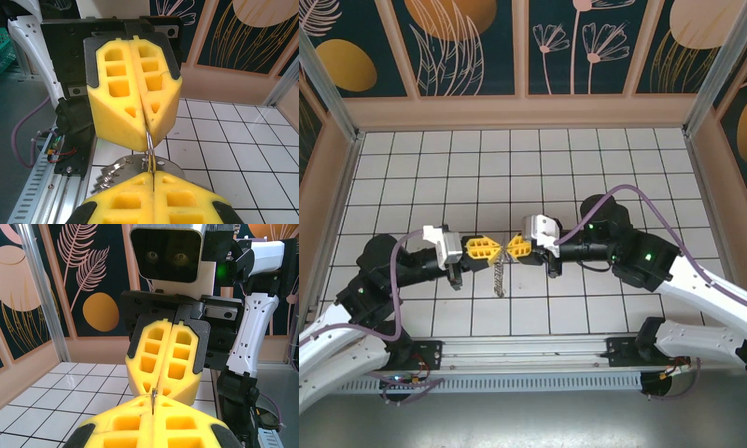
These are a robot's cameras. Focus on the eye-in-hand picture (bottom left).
Input: What's the front-to-back distance from the surface at x=240, y=314 to the vertical metal post at x=44, y=298, relative to the camera?
1: 0.686m 2: 0.299m 3: 0.453m
Output: 1: 0.686m
Input: Which lies at a shorter distance from the camera: the surface at x=174, y=285 or the surface at x=229, y=380?
1: the surface at x=174, y=285 2: the surface at x=229, y=380
Output: 1: the surface at x=174, y=285
Input: the surface at x=115, y=367 further than 1m from cam
1: No 2: Yes
Output: 1: No
